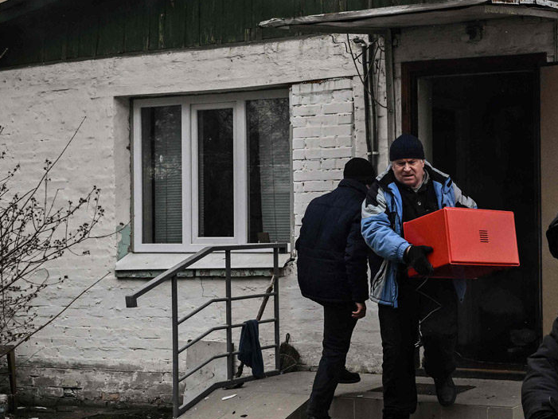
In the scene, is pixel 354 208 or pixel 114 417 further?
pixel 114 417

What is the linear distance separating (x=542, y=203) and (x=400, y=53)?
177 cm

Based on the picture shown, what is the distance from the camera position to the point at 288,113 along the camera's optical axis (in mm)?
8732

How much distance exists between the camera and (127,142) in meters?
9.64

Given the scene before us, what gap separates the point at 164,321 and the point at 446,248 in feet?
13.4

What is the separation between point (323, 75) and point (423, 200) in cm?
225

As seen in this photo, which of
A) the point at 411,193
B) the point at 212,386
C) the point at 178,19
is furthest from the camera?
the point at 178,19

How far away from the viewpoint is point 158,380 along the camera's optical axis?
926 centimetres

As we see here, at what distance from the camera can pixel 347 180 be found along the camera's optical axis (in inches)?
261

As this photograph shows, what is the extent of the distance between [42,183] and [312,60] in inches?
122

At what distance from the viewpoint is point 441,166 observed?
813 centimetres

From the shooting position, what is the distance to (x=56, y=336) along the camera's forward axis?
9.90 m

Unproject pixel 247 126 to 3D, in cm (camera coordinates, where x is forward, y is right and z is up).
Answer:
(899, -26, 77)

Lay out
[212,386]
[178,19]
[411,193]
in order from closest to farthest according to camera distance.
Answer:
[411,193] → [212,386] → [178,19]

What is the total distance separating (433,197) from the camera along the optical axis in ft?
20.8

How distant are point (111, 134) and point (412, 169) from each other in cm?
411

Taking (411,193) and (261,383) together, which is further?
(261,383)

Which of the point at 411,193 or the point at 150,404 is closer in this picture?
the point at 411,193

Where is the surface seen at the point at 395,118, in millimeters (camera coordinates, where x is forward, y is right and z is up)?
(7744, 944, 746)

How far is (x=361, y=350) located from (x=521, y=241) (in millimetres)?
1629

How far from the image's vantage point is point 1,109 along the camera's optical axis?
10359 mm

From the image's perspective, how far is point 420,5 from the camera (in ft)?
21.6

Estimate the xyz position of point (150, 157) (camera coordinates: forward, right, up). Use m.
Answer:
(9.64, -1.20, 0.51)
